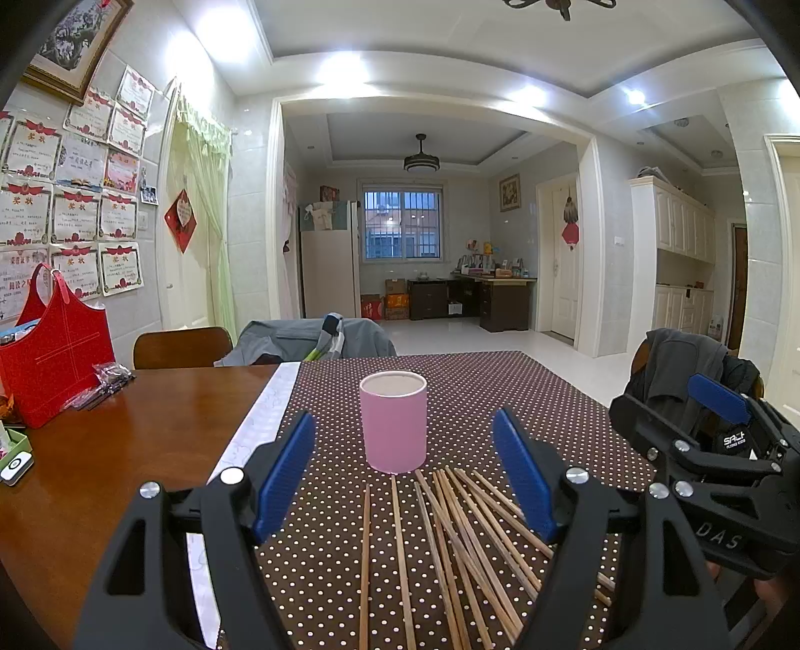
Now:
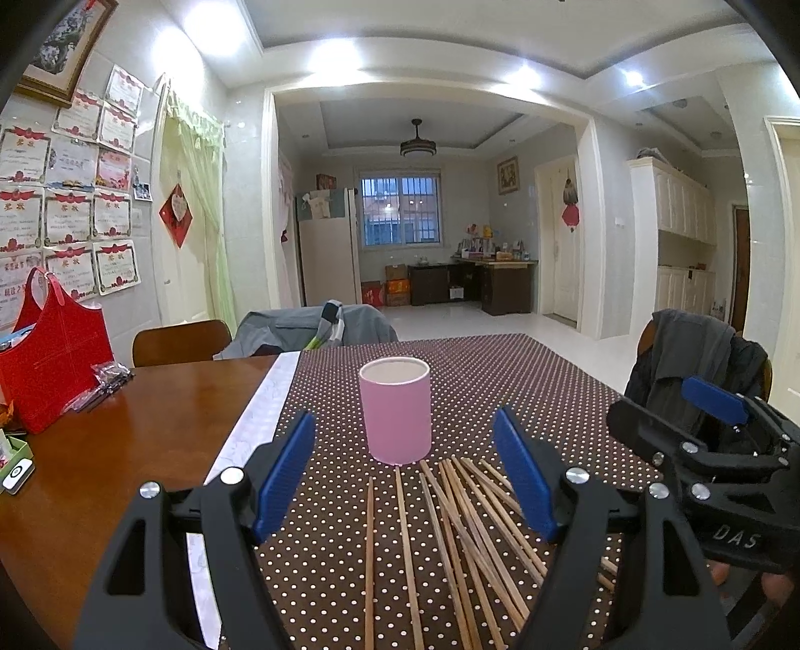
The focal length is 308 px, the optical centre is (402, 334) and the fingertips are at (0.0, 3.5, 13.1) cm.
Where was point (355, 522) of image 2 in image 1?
[352, 526]
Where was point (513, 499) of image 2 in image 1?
[503, 508]
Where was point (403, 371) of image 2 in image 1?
[401, 385]
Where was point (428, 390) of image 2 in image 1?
[424, 403]
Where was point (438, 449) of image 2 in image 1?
[433, 460]
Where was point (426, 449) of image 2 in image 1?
[421, 459]
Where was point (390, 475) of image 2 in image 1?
[386, 483]
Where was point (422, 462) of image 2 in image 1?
[417, 472]
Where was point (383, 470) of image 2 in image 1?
[379, 478]
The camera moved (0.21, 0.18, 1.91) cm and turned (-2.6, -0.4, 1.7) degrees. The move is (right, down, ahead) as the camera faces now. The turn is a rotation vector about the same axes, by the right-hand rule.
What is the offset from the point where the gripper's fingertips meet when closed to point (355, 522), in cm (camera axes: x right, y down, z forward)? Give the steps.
Same point in image 1: (352, 526)
Lens distortion: too large to triangulate
Estimated depth ≈ 25.2 cm
Right of the camera ≈ -4.5 cm
Down from the camera ≈ 18.0 cm
Offset = (right, down, depth) − fingertips = (-4.5, 18.0, 25.2) − (0.0, 3.5, 13.1) = (-4.5, 14.5, 12.1) cm
Between the fingers? no
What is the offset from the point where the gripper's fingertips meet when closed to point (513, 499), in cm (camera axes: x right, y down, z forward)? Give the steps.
Same point in image 1: (503, 508)
Lens distortion: too large to triangulate
Estimated depth ≈ 26.7 cm
Right of the camera ≈ 11.2 cm
Down from the camera ≈ 16.8 cm
Offset = (right, down, depth) − fingertips = (11.2, 16.8, 26.7) − (0.0, 3.5, 13.1) = (11.2, 13.3, 13.6) cm
Between the fingers? no
